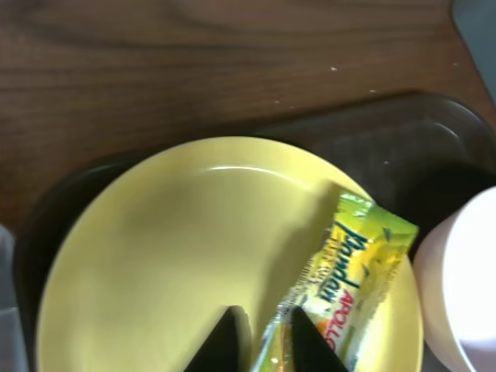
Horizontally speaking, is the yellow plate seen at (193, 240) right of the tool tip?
no

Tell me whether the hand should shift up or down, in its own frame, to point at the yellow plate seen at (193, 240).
down

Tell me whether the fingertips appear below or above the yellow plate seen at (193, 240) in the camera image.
below

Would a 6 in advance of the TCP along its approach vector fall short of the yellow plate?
no

